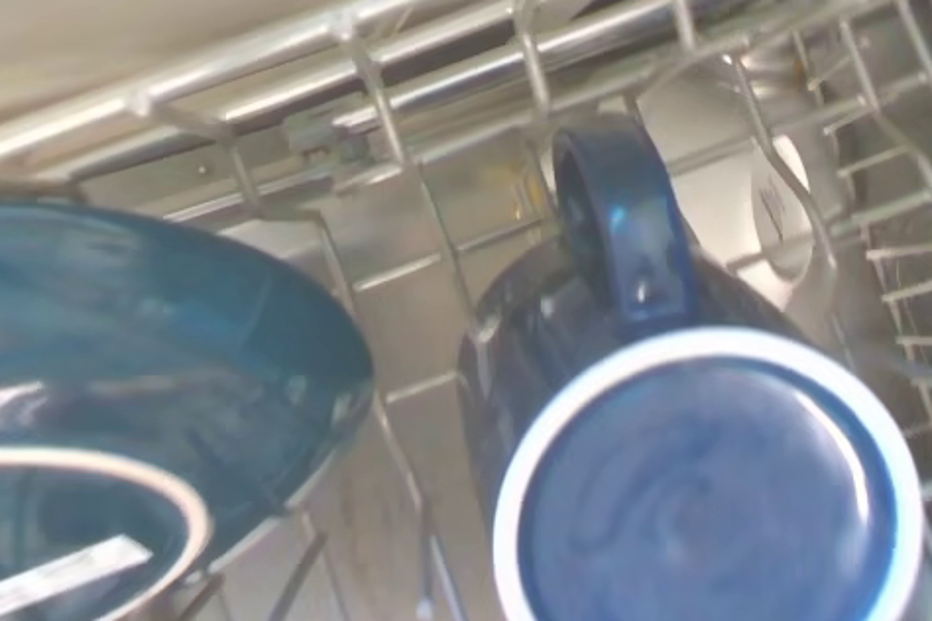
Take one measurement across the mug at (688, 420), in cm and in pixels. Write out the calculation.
Real size ≈ 7.8 cm
Edges: (497, 585), (794, 330)
Size in pixels = √((794 − 497)² + (585 − 330)²) = 391 px
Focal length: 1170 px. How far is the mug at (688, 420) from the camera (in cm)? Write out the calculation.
Distance from the camera = focal length × real size / size in pixels = 1170 × 7.8 / 391 = 23.3 cm
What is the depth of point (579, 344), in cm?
24.5
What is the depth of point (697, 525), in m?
0.240
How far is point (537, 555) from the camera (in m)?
0.238
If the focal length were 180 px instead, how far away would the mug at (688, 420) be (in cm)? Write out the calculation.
Distance from the camera = focal length × real size / size in pixels = 180 × 7.8 / 391 = 3.6 cm
